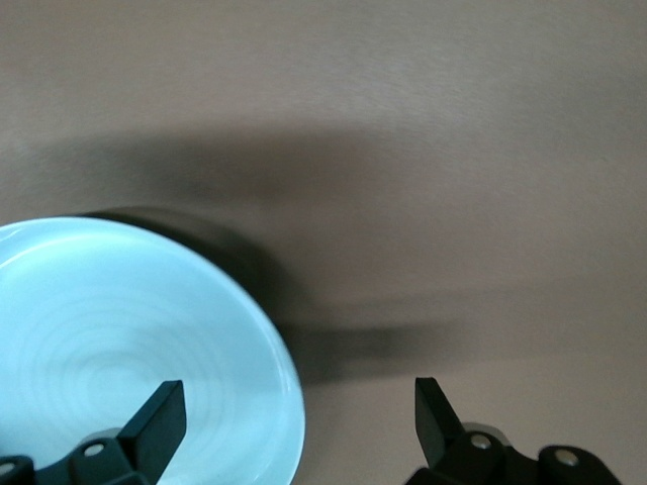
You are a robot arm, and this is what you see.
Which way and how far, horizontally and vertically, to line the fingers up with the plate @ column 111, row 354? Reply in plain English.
Shift 0.093 m left and 0.004 m up.

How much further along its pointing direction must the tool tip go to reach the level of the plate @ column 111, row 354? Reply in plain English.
Something like 0.026 m.

